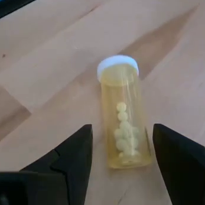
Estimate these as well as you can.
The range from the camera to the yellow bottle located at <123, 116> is 0.116 m.
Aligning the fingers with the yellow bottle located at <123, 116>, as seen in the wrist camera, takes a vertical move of 0.005 m up.
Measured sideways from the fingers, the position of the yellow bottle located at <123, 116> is 0.001 m left.
